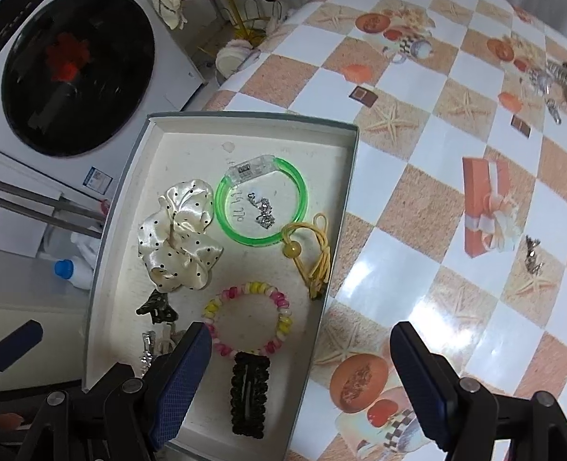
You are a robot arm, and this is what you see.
Q: please estimate depth for the surface at 504,293
Roughly is fine.
A: 19 cm
Q: What's the distance to the surface at 238,379 from the camera position? Roughly is fine.
A: 20 cm
Q: i need the depth for the surface at 380,121
Roughly is fine.
A: 25 cm
Q: What's the camera depth reading for the surface at 445,167? Roughly is fine.
A: 23 cm
Q: Which object has the greater depth, the surface at 270,354 or the surface at 330,52?
A: the surface at 330,52
Q: Estimate the camera's range to the surface at 247,341. Roughly is fine.
A: 22 cm
